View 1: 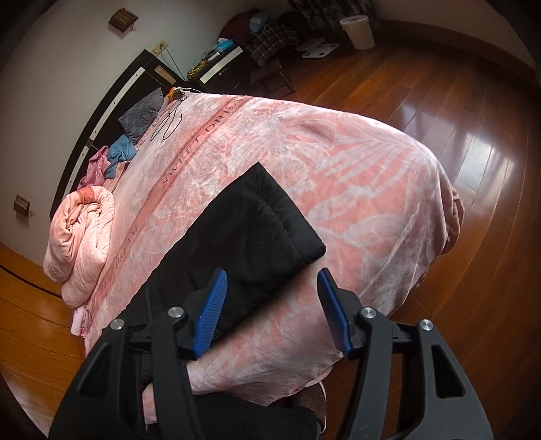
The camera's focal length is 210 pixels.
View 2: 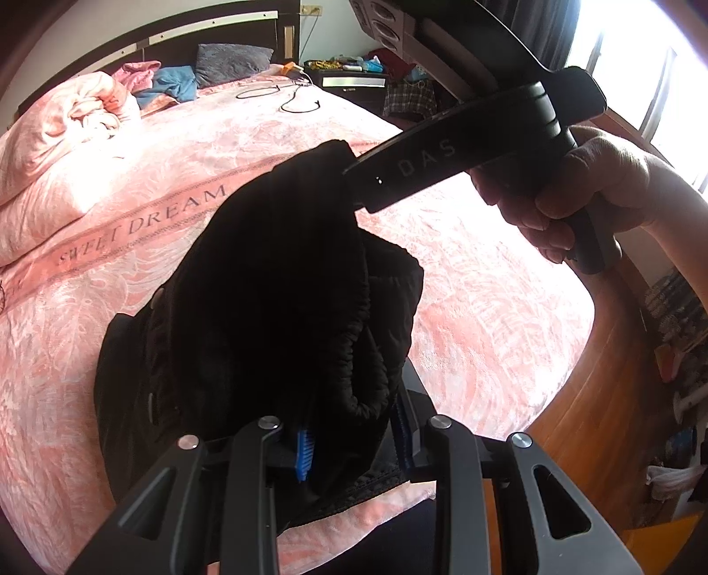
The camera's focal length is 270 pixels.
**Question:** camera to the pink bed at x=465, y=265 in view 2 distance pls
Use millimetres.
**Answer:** The depth of the pink bed at x=465, y=265 in view 2 is 383 millimetres.

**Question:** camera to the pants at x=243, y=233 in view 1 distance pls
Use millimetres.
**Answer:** The pants at x=243, y=233 in view 1 sits 272 millimetres from the camera.

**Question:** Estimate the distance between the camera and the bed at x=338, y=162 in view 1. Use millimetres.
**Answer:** As far as I can tell, the bed at x=338, y=162 in view 1 is 269 millimetres from the camera.

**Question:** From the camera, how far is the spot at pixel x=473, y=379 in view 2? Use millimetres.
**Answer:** Seen from the camera, the spot at pixel x=473, y=379 in view 2 lies at a depth of 277 millimetres.

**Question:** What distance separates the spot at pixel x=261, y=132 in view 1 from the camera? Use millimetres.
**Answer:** The camera is separated from the spot at pixel x=261, y=132 in view 1 by 416 millimetres.

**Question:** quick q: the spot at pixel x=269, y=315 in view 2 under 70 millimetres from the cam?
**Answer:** Nope.

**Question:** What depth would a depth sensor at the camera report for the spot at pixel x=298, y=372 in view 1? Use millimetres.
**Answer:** The distance from the camera to the spot at pixel x=298, y=372 in view 1 is 283 millimetres.

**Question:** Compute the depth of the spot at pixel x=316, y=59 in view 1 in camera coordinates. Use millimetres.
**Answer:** The estimated depth of the spot at pixel x=316, y=59 in view 1 from the camera is 1338 millimetres.

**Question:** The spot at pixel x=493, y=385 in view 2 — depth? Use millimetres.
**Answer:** The spot at pixel x=493, y=385 in view 2 has a depth from the camera of 273 millimetres.

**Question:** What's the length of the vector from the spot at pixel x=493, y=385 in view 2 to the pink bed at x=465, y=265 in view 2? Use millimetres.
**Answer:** The distance from the spot at pixel x=493, y=385 in view 2 to the pink bed at x=465, y=265 in view 2 is 187 millimetres.

